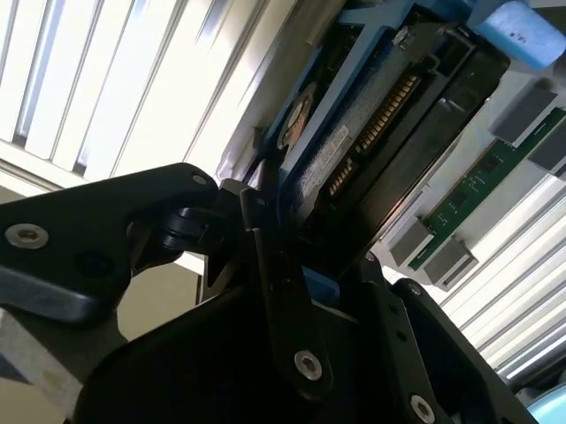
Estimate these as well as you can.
How big is the depth gap between the disk at pixel column 379, row 123 and the surface at column 287, row 373?
=> 32 millimeters
Tell me the distance from the viewpoint to the surface at column 98, row 242.
=> 73 millimeters
Of the surface at column 393, row 253 and the surface at column 558, row 299, which is a longer way from the camera?
=> The surface at column 558, row 299
Determine whether the surface at column 148, row 55 is located at a distance greater than 100 millimeters from the camera. True or false?
=> True
